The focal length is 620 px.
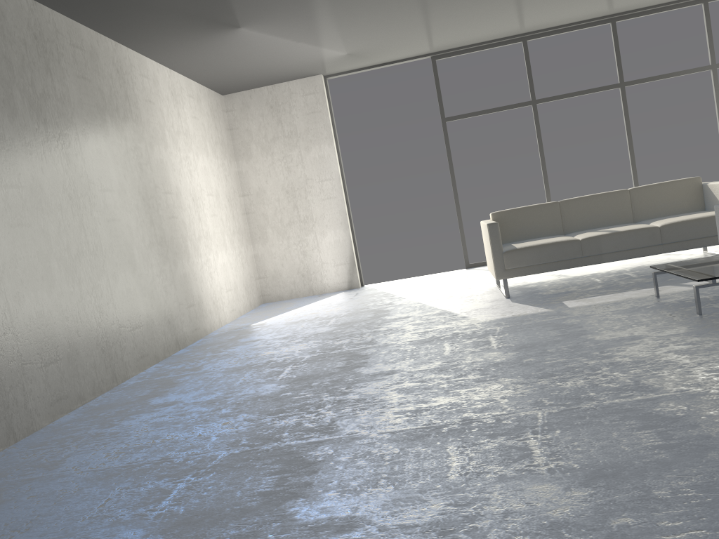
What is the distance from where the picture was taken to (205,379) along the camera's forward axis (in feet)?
12.5

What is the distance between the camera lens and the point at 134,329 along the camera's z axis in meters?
4.43

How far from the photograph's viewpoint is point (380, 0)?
16.5 ft

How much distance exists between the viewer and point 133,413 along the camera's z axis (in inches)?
129

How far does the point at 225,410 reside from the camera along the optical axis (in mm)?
3021

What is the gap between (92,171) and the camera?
4.23 metres

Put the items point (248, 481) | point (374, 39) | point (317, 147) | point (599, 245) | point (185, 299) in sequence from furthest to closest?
point (317, 147) → point (374, 39) → point (185, 299) → point (599, 245) → point (248, 481)

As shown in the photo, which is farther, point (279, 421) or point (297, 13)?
point (297, 13)

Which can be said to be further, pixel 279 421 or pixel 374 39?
pixel 374 39

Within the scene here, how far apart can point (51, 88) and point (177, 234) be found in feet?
5.72

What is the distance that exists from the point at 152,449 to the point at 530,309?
2589mm

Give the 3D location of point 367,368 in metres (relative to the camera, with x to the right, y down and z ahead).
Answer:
(0.04, 0.53, 3.37)

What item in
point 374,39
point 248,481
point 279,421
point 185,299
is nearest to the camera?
point 248,481

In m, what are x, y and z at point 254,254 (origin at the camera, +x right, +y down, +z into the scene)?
(-1.25, -0.18, 7.44)

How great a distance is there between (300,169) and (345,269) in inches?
50.7

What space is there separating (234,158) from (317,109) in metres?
1.14

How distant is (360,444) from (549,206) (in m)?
3.58

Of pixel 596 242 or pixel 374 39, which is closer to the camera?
pixel 596 242

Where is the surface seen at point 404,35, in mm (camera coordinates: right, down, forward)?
(440, -2312, 6147)

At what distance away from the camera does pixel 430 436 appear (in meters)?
2.20

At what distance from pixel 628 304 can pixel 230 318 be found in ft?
12.8

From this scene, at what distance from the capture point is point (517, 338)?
3.42 m

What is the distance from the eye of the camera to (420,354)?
11.3 ft
